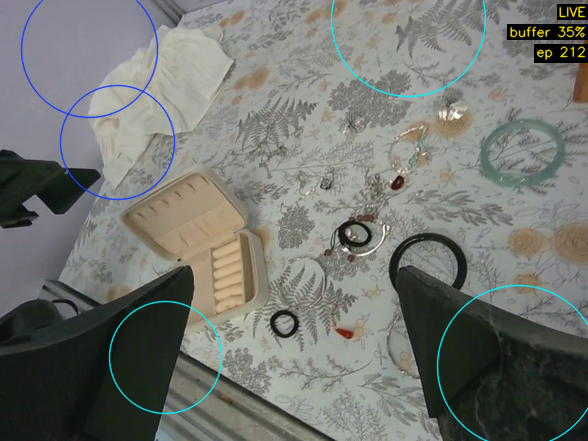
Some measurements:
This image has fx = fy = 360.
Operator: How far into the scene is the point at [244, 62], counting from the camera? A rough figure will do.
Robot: approximately 681 millimetres
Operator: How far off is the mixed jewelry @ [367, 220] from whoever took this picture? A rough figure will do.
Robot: approximately 423 millimetres
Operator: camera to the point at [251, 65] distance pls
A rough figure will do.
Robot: approximately 666 millimetres
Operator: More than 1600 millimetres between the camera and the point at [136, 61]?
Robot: nope
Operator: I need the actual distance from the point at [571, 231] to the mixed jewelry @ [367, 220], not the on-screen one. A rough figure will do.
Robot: approximately 193 millimetres
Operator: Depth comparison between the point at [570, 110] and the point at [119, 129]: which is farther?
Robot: the point at [119, 129]
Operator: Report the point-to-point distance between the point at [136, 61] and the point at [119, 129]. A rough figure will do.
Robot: approximately 170 millimetres
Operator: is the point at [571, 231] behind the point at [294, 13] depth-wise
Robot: nope
